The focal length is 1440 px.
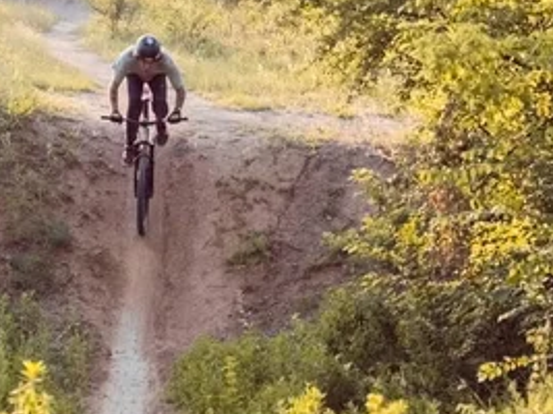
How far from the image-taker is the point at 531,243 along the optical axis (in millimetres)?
10580

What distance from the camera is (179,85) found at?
14.0 metres

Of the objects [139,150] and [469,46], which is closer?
[469,46]

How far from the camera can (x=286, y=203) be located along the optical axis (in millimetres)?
17240

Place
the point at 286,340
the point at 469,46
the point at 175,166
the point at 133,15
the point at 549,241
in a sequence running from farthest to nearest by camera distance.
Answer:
1. the point at 133,15
2. the point at 175,166
3. the point at 286,340
4. the point at 549,241
5. the point at 469,46

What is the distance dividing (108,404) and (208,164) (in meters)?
4.44

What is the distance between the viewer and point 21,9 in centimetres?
2945

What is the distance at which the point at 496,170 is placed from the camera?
414 inches

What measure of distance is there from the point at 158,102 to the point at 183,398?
10.9 feet

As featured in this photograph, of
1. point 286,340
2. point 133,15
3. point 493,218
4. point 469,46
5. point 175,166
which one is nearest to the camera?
point 469,46

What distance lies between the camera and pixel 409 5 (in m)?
11.9

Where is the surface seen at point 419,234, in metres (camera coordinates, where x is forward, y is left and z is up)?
(13.03, -1.27, -0.25)

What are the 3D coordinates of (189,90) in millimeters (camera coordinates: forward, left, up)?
(21291, 1285, 1731)

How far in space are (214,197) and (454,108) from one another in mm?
4777

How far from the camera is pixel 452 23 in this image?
31.2ft

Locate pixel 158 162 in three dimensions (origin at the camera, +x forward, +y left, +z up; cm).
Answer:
(1774, 145, 55)

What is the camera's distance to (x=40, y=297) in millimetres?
15672

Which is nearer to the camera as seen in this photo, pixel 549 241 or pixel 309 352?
pixel 549 241

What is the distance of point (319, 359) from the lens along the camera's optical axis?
13825 mm

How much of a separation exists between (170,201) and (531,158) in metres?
7.57

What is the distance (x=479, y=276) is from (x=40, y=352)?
4385 millimetres

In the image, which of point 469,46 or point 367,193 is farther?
point 367,193

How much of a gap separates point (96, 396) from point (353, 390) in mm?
2524
